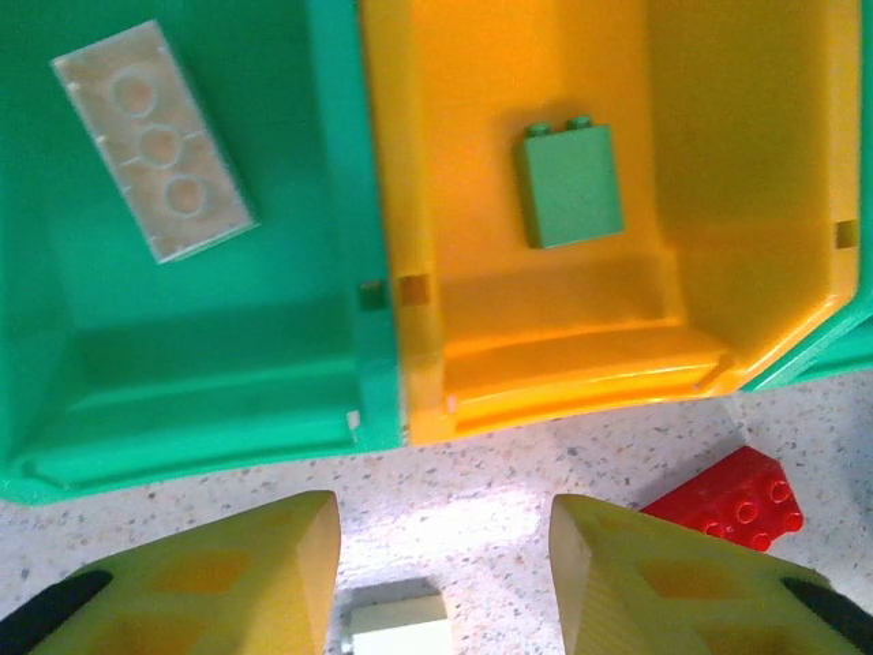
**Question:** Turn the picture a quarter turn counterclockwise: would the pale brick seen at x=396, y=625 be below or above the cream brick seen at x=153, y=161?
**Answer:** above

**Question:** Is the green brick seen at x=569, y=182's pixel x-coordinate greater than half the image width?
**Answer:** yes

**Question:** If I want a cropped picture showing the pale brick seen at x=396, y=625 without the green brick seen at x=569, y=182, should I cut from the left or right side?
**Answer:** right

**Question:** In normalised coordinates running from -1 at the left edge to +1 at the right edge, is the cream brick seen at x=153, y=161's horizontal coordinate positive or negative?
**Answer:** negative

